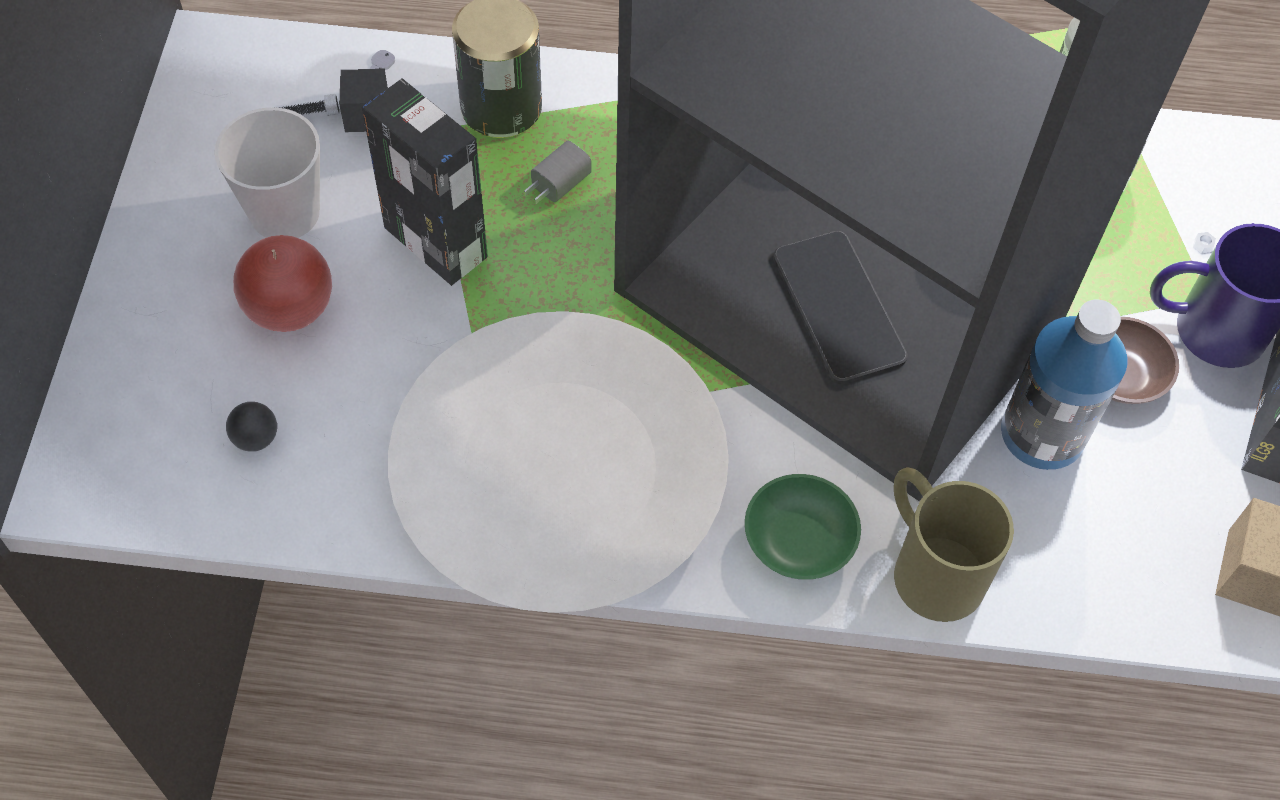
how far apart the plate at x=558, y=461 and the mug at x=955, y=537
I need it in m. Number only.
0.32
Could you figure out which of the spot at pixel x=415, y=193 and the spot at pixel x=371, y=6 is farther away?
spot at pixel x=371, y=6
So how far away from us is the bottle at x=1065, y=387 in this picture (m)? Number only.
1.22
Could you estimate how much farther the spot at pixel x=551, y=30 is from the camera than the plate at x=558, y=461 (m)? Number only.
1.27
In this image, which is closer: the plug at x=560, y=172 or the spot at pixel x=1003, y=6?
plug at x=560, y=172
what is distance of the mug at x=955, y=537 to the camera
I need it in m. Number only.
1.28
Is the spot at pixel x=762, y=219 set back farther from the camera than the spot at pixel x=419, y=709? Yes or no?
no
